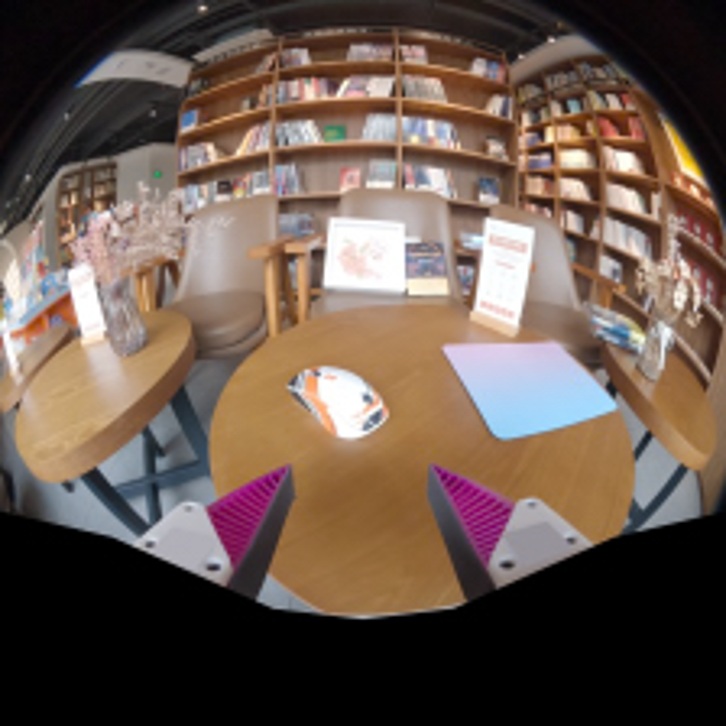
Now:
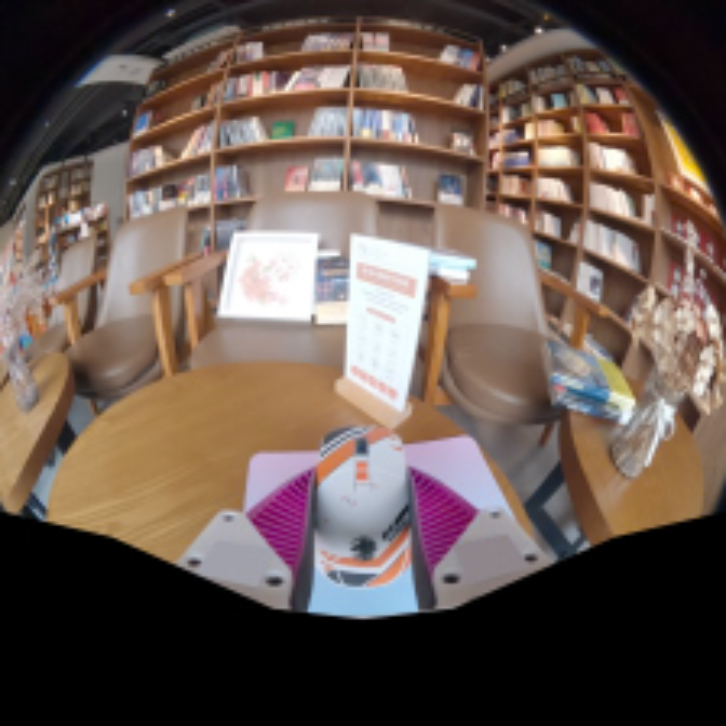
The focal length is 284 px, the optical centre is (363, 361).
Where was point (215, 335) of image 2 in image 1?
[320, 302]
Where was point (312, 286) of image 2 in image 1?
[403, 265]
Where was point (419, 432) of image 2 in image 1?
[530, 338]
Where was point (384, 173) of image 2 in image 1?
[432, 175]
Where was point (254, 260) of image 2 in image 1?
[349, 242]
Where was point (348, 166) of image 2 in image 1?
[401, 169]
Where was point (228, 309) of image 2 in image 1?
[331, 281]
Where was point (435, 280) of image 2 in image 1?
hidden
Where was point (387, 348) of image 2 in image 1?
[508, 285]
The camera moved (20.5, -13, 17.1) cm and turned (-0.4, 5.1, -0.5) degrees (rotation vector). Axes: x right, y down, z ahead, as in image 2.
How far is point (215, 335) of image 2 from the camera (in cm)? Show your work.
In image 1: (320, 302)
Lens distortion: too large to triangulate
Depth ≈ 70.5 cm
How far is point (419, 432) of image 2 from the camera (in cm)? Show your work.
In image 1: (530, 338)
Lens distortion: too large to triangulate
Depth ≈ 33.7 cm
